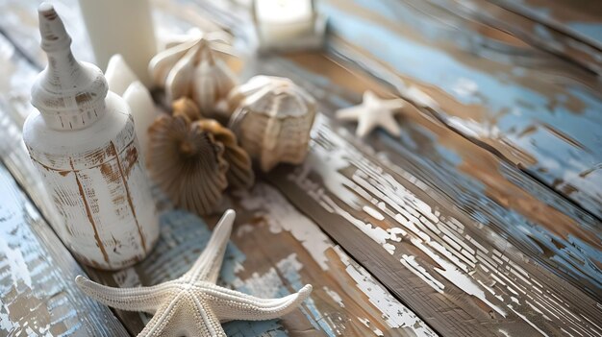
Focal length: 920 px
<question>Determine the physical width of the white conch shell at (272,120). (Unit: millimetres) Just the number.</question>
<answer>53</answer>
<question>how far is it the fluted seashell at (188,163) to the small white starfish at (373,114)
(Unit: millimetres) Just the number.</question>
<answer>130</answer>
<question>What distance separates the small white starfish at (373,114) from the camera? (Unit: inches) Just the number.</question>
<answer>24.3</answer>
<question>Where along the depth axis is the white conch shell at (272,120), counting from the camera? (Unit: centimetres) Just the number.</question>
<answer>57.3</answer>
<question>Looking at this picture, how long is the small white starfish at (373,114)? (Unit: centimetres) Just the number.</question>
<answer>4.6</answer>
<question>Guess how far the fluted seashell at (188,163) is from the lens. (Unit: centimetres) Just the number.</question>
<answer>57.8</answer>
